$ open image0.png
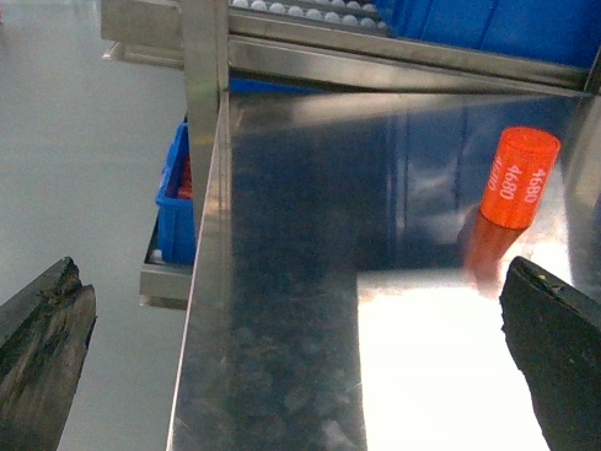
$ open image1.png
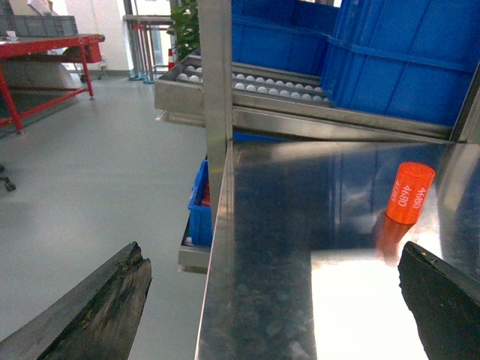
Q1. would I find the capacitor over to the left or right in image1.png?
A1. Right.

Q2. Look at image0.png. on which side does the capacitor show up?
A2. Right.

